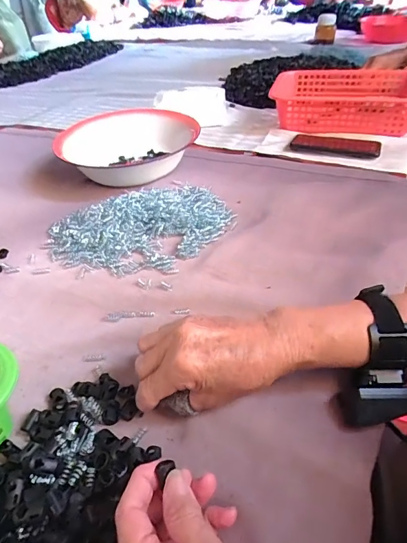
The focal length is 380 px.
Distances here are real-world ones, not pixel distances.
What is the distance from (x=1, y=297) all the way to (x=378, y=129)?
766 millimetres

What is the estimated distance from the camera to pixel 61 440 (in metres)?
0.315

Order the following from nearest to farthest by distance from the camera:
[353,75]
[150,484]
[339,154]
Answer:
[150,484], [339,154], [353,75]

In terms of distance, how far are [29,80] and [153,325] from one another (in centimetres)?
148.9

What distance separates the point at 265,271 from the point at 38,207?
0.415 metres

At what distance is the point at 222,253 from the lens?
1.644 ft

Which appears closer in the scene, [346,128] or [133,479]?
[133,479]

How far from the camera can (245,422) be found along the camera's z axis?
0.316 meters

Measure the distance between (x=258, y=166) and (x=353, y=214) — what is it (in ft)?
0.721

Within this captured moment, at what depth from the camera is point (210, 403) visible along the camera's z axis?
1.004 feet

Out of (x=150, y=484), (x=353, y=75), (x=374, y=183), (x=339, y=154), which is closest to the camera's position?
(x=150, y=484)

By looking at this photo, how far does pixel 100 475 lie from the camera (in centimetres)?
29.0

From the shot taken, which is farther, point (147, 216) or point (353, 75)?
point (353, 75)

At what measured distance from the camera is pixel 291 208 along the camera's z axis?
57.5 centimetres

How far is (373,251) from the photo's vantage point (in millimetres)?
482

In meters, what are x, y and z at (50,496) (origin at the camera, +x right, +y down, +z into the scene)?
(-0.108, 0.159, 0.270)

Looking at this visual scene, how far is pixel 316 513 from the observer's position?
0.881ft

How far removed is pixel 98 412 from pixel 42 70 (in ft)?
5.359

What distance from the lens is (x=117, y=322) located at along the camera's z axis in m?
0.423

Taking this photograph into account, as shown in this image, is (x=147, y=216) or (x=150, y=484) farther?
(x=147, y=216)

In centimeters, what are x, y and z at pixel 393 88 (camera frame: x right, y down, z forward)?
(46.4, -44.7, 93.5)

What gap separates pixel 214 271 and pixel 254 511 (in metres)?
0.265

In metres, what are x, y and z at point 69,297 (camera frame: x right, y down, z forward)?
(-0.161, 0.031, 0.460)
